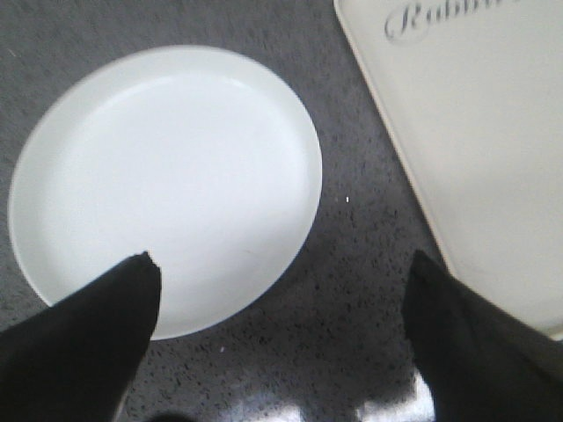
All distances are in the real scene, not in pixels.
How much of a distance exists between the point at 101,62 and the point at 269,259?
197mm

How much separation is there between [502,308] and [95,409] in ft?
0.678

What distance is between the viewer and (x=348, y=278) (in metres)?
0.242

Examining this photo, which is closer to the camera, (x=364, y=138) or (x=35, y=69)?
(x=364, y=138)

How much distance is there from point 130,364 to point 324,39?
258 millimetres

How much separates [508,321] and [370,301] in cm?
16.3

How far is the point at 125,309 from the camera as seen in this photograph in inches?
3.69

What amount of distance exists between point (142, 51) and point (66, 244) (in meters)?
0.149

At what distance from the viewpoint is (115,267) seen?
0.319 feet

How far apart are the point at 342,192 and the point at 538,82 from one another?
13.9 centimetres

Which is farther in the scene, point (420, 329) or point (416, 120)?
point (416, 120)

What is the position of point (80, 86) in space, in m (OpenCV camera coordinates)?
(-0.133, -0.069, 0.287)

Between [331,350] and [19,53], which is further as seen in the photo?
[19,53]

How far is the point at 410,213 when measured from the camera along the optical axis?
25.0cm

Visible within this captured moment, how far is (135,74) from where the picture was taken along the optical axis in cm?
29.3

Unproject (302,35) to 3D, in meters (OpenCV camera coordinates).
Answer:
(0.014, -0.110, 0.305)

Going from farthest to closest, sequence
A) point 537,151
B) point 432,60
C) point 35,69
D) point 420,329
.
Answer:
1. point 35,69
2. point 432,60
3. point 537,151
4. point 420,329

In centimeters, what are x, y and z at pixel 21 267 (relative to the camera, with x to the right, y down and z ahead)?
(-14.7, 4.3, 24.5)

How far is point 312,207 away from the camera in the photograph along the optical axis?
9.45 inches

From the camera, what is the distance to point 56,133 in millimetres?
282

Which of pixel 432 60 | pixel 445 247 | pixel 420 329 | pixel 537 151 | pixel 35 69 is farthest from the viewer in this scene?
pixel 35 69

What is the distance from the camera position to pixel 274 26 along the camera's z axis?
1.022ft

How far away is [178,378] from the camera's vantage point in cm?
23.4
